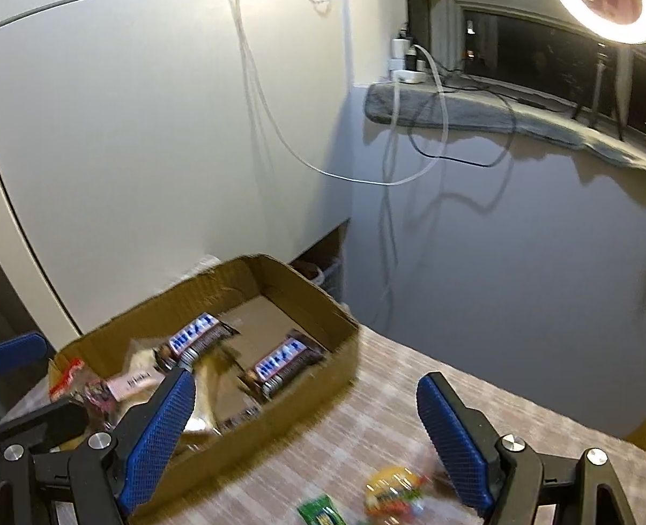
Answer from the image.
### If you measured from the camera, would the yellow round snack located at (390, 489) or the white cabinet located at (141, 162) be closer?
the yellow round snack

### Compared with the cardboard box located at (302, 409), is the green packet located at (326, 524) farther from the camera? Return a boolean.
false

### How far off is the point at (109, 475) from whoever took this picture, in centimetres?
roughly 5.4 centimetres

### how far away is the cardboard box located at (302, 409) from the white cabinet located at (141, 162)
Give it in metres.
roughly 0.329 metres

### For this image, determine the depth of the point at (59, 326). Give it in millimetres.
roughly 295 millimetres

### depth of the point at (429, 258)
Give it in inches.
roughly 28.5 inches

